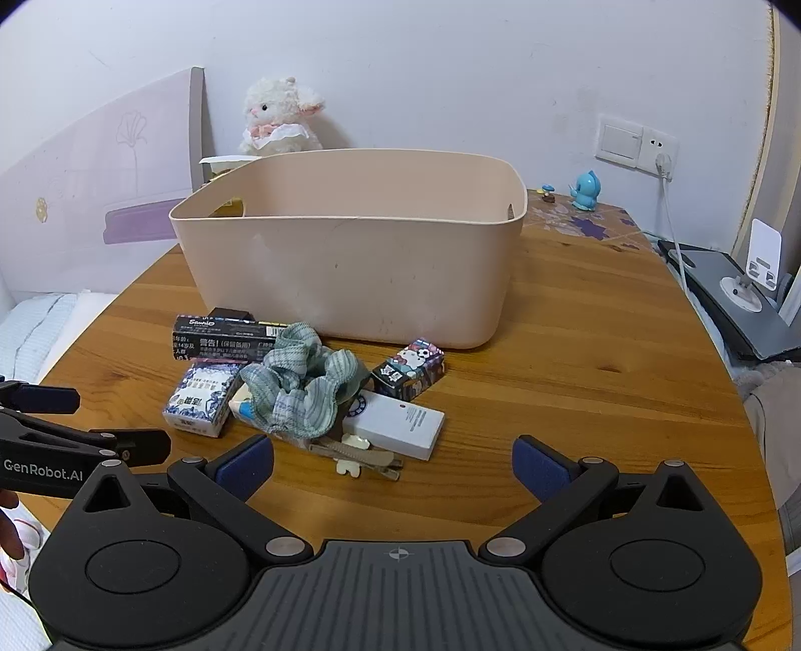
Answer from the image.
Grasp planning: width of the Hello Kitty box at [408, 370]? 3.3 cm
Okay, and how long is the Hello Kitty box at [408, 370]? 5.4 cm
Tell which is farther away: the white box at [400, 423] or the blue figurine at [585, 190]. the blue figurine
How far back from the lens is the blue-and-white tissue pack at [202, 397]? 24.1 cm
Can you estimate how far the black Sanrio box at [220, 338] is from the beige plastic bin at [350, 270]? 10.7 cm
